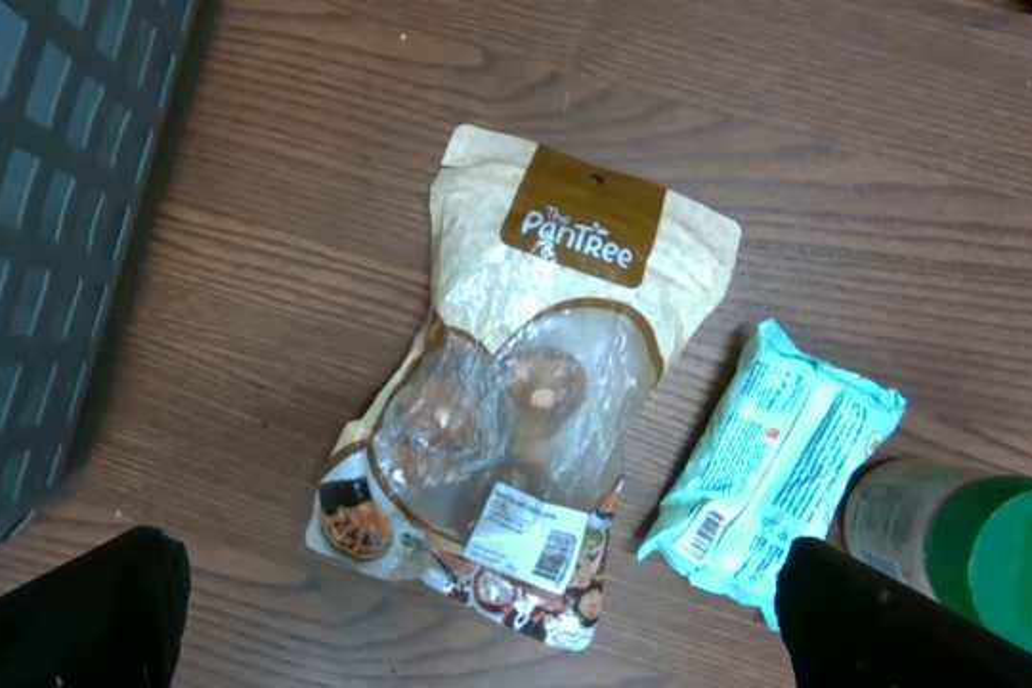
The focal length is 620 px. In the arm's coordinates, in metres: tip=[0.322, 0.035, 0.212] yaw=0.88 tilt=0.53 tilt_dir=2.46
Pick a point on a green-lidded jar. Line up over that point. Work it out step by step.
Green-lidded jar: pixel (964, 532)
Going straight down, the gripper lands at: (475, 452)
Gap right in the image ~ 0.185 m
Gap up in the image ~ -0.024 m
Image right, in the arm's axes = (cos(yaw), sin(yaw)) = (cos(0.88), sin(0.88)) = (0.637, 0.771)
Image up, in the arm's axes = (-sin(yaw), cos(yaw)) = (-0.771, 0.637)
Move = gap right * image right + gap up * image up = 0.185 * (0.637, 0.771) + (-0.024) * (-0.771, 0.637) = (0.136, 0.127) m
New position = tip + move = (0.322, 0.035) + (0.136, 0.127) = (0.458, 0.162) m
Distance to move = sqrt(0.136**2 + 0.127**2) = 0.186 m
Already lined up (within 0.02 m)? 0.186 >= 0.02, so no
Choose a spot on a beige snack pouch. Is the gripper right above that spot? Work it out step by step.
Beige snack pouch: pixel (581, 258)
Going straight down, the gripper lands at: (475, 452)
Gap right in the image ~ 0.049 m
Gap up in the image ~ 0.088 m
Image right, in the arm's axes = (cos(yaw), sin(yaw)) = (cos(0.88), sin(0.88)) = (0.637, 0.771)
Image up, in the arm's axes = (-sin(yaw), cos(yaw)) = (-0.771, 0.637)
Move = gap right * image right + gap up * image up = 0.049 * (0.637, 0.771) + 0.088 * (-0.771, 0.637) = (-0.037, 0.094) m
New position = tip + move = (0.322, 0.035) + (-0.037, 0.094) = (0.285, 0.129) m
Distance to move = sqrt((-0.037)**2 + 0.094**2) = 0.101 m
Lined up (within 0.02 m)? 0.101 >= 0.02, so no
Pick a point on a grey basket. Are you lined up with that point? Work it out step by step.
Grey basket: pixel (21, 86)
Going straight down, the gripper lands at: (475, 452)
Gap right in the image ~ -0.141 m
Gap up in the image ~ 0.120 m
Image right, in the arm's axes = (cos(yaw), sin(yaw)) = (cos(0.88), sin(0.88)) = (0.637, 0.771)
Image up, in the arm's axes = (-sin(yaw), cos(yaw)) = (-0.771, 0.637)
Move = gap right * image right + gap up * image up = -0.141 * (0.637, 0.771) + 0.120 * (-0.771, 0.637) = (-0.182, -0.032) m
New position = tip + move = (0.322, 0.035) + (-0.182, -0.032) = (0.140, 0.003) m
Distance to move = sqrt((-0.182)**2 + (-0.032)**2) = 0.185 m
Lined up (within 0.02 m)? 0.185 >= 0.02, so no
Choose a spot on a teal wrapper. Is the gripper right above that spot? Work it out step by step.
Teal wrapper: pixel (807, 417)
Going straight down, the gripper lands at: (475, 452)
Gap right in the image ~ 0.152 m
Gap up in the image ~ 0.017 m
Image right, in the arm's axes = (cos(yaw), sin(yaw)) = (cos(0.88), sin(0.88)) = (0.637, 0.771)
Image up, in the arm's axes = (-sin(yaw), cos(yaw)) = (-0.771, 0.637)
Move = gap right * image right + gap up * image up = 0.152 * (0.637, 0.771) + 0.017 * (-0.771, 0.637) = (0.084, 0.128) m
New position = tip + move = (0.322, 0.035) + (0.084, 0.128) = (0.406, 0.163) m
Distance to move = sqrt(0.084**2 + 0.128**2) = 0.153 m
Lined up (within 0.02 m)? 0.153 >= 0.02, so no
